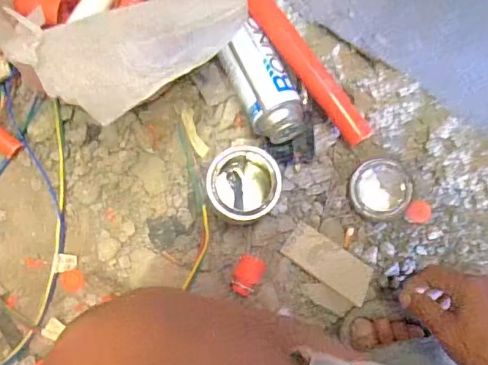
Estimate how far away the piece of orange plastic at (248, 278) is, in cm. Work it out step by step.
Opposite edges: (256, 256), (238, 294)
Actual size: about 5.3 cm
Apparent size = sqrt((256 - 238)^2 + (294 - 256)^2) = 42 px
Focal length: about 480 px
Distance = focal length * actual size / apparent size = 480 * 5.3 / 42 = 60.6 cm
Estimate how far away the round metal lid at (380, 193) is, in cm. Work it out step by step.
Opposite edges: (348, 189), (413, 189)
Actual size: about 8.3 cm
Apparent size = 413 - 348 = 65 px
Distance = focal length * actual size / apparent size = 480 * 8.3 / 65 = 61.3 cm
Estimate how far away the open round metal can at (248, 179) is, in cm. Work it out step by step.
Opposite edges: (243, 144), (243, 223)
Actual size: about 9.6 cm
Apparent size = 223 - 144 = 79 px
Distance = focal length * actual size / apparent size = 480 * 9.6 / 79 = 58.3 cm
